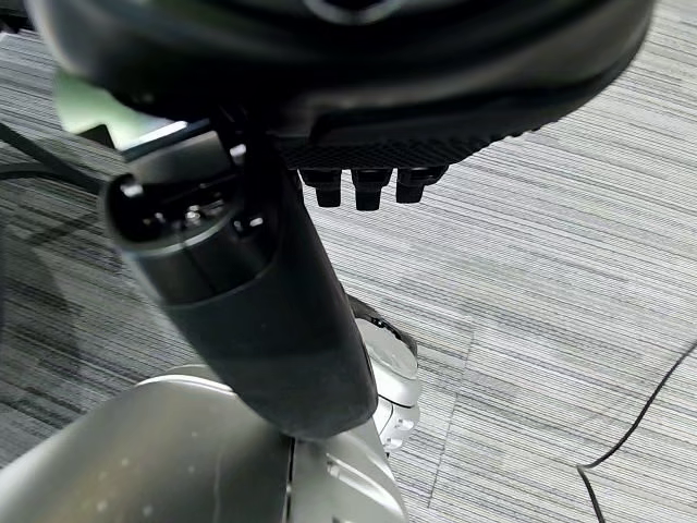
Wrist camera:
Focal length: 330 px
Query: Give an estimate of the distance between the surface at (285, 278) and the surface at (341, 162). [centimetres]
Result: ~3.2 cm.
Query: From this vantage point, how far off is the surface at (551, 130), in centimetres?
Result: ~70.2 cm.
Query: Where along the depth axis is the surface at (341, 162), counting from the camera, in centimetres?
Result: ~7.6 cm.
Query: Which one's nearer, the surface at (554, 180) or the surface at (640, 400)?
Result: The surface at (640, 400).
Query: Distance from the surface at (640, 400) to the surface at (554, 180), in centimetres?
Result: ~43.6 cm.
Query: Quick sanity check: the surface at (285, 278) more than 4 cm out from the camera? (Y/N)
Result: Y.
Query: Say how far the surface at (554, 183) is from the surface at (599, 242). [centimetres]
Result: ~14.4 cm.
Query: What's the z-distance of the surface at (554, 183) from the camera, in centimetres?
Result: ~67.2 cm.
